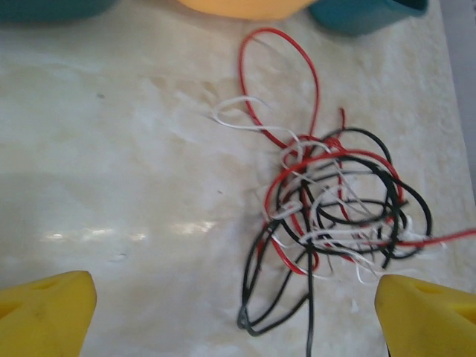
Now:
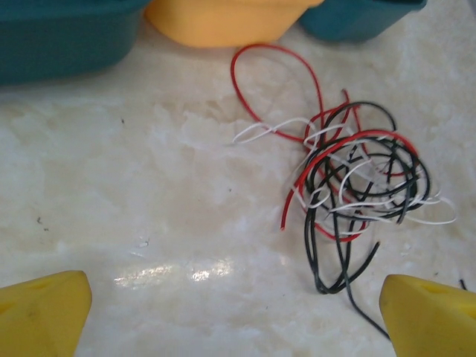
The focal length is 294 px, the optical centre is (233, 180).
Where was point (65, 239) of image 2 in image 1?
[17, 252]
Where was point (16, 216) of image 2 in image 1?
out of view
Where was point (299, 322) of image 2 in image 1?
[273, 334]
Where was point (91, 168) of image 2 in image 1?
[55, 156]
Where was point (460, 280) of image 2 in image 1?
hidden
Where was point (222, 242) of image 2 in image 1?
[207, 252]
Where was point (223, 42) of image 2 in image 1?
[230, 11]
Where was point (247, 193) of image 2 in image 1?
[236, 196]
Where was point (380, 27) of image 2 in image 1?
[381, 26]
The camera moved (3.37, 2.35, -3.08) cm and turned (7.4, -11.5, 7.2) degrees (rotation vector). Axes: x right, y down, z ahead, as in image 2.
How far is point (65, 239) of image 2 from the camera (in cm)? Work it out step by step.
In image 1: (17, 252)
Lens distortion: small
Without the rotation = (17, 252) rotated by (-7.4, 11.5, -7.2) degrees = (102, 305)
Disparity in y = 305 - 239 = 66 px
Pixels from centre = 305 - 180 = 125 px
Depth = (focal length × move down - pixels from centre × move ahead) / disparity = (294 × 2.35 - 125 × (-3.08)) / 66 = (690.9 - (-385)) / 66 = 1075.9 / 66 = 16.3 cm
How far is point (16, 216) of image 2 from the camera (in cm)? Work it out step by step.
In image 1: out of view, so can't triangulate
Estimated depth ≈ 15.5 cm
